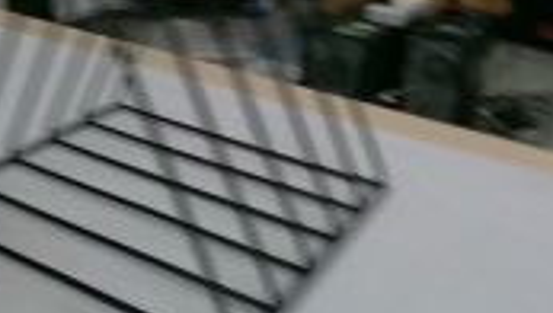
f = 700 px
- How far is the spot at column 337, row 20 from me, looking through this camera?
[a] 116.4 cm [b] 172.4 cm
- b
- The spot at column 321, row 215 — depth?
[a] 63.0 cm [b] 20.9 cm [c] 36.3 cm [d] 12.1 cm
- c
- I'd like the distance from the camera to the spot at column 548, row 301.
[a] 11.6 cm [b] 19.1 cm [c] 31.5 cm
- c
- Farther one, the spot at column 295, row 301 or the spot at column 481, row 4?
[a] the spot at column 481, row 4 [b] the spot at column 295, row 301
- a
- How far is the spot at column 295, row 301 to the spot at column 481, row 4?
[a] 252.6 cm [b] 400.9 cm
- a
